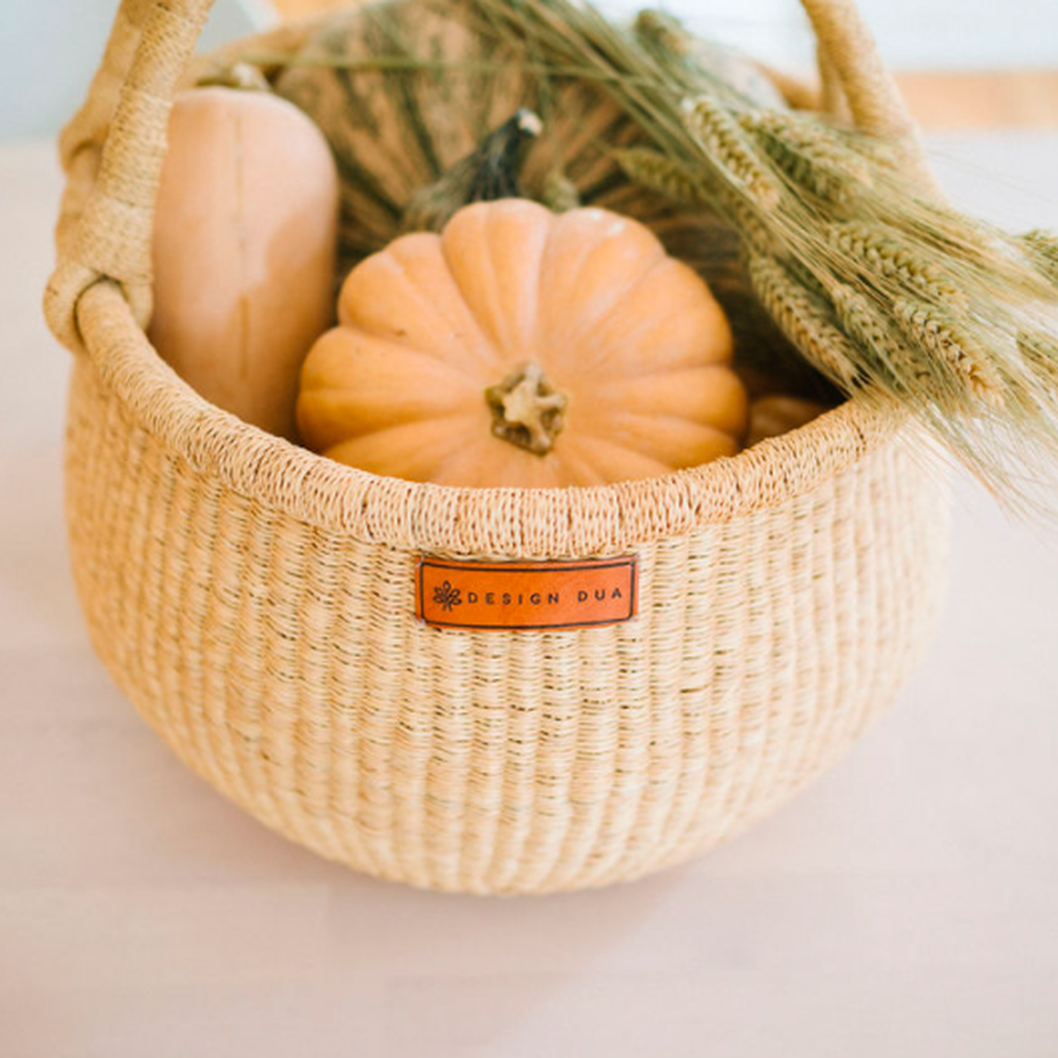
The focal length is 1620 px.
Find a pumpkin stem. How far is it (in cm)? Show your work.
Location: (476, 176)
Endpoints: (402, 230), (541, 122)
Apparent size = sqrt((541 - 402)^2 + (230 - 122)^2) = 176 px
Physical size ≈ 7.0 cm
Distance = focal length * physical size / apparent size = 1620 * 7.0 / 176 = 64.4 cm
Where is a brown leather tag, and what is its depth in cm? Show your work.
Location: (526, 593)
Endpoints: (416, 595), (635, 593)
Apparent size = sqrt((635 - 416)^2 + (595 - 593)^2) = 219 px
Physical size ≈ 6.6 cm
Distance = focal length * physical size / apparent size = 1620 * 6.6 / 219 = 48.8 cm
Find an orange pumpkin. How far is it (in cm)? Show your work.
Location: (526, 358)
Endpoints: (306, 362), (729, 354)
Apparent size = sqrt((729 - 306)^2 + (362 - 354)^2) = 423 px
Physical size ≈ 14.7 cm
Distance = focal length * physical size / apparent size = 1620 * 14.7 / 423 = 56.3 cm
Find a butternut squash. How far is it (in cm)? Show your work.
Location: (242, 248)
Endpoints: (242, 92), (246, 420)
Apparent size = sqrt((246 - 242)^2 + (420 - 92)^2) = 328 px
Physical size ≈ 12.6 cm
Distance = focal length * physical size / apparent size = 1620 * 12.6 / 328 = 62.2 cm
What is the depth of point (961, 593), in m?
0.746
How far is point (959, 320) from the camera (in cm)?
49.4
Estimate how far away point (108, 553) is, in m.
0.562
